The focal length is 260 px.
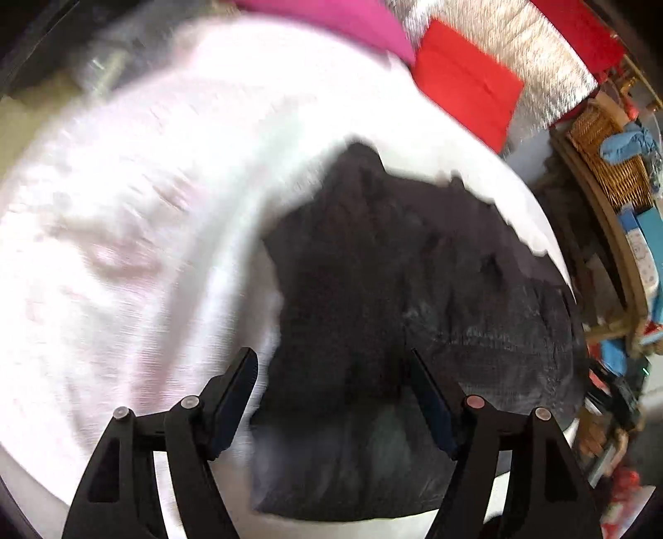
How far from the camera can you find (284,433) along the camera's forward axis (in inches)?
4.14

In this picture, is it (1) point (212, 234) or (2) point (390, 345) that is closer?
(2) point (390, 345)

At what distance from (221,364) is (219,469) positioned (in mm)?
61

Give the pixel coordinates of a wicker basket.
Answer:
(609, 166)

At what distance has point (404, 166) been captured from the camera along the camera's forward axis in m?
0.29

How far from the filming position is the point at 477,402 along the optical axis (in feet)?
0.22

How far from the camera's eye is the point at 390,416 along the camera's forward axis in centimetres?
11.3

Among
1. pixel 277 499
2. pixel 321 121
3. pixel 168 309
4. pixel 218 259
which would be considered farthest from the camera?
pixel 321 121

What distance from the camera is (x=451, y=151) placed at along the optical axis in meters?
0.37

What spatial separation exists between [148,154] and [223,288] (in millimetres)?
158

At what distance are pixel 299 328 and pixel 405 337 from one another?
5.8cm

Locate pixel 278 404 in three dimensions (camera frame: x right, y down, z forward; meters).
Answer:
(-0.025, 0.057, 0.112)

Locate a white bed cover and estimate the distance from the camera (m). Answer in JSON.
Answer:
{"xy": [124, 249], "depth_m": 0.133}

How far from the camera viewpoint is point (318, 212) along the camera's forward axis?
0.17 metres

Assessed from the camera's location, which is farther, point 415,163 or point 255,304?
point 415,163

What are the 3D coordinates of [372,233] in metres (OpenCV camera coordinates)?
(0.028, -0.034, 0.166)

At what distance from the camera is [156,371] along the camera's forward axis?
0.368 ft

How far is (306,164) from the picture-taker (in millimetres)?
216

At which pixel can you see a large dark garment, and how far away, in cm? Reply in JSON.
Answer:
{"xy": [394, 290], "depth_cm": 14.7}

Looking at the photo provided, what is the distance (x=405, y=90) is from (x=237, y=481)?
59.2cm
